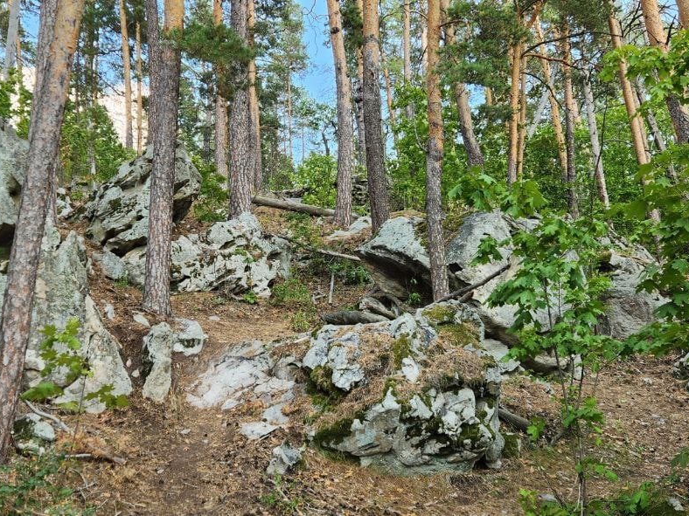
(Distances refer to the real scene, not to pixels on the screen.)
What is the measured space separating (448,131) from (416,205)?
115 inches

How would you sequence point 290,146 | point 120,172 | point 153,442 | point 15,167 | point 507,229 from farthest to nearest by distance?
point 290,146 > point 120,172 > point 507,229 > point 15,167 > point 153,442

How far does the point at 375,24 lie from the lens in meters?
10.4

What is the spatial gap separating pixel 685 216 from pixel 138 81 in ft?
72.5

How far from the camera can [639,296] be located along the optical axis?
32.7ft

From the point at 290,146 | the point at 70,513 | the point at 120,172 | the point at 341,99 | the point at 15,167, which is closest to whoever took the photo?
the point at 70,513

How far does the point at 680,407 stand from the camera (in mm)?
7932

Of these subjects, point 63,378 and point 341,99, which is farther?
point 341,99

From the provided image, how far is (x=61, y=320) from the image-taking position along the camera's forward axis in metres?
6.52

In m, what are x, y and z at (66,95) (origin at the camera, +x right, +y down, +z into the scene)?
(-2.88, -1.68, 5.30)

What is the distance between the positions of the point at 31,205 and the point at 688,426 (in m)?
8.66

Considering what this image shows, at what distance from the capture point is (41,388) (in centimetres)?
386

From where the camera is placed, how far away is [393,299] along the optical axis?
1020 cm

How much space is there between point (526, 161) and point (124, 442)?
56.5 ft

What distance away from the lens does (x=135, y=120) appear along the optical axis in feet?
76.2

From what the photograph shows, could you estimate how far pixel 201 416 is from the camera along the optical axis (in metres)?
6.48

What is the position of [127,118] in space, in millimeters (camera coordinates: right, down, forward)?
(-8808, -5667, 20769)

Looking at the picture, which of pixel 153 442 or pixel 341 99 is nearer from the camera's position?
pixel 153 442

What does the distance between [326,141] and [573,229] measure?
32543mm

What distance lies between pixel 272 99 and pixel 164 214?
14.5 metres

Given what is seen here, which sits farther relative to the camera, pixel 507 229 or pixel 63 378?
pixel 507 229

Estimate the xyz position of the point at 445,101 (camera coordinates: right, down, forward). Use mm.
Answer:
(3631, -5643, 18646)

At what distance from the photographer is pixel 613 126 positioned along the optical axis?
809 inches
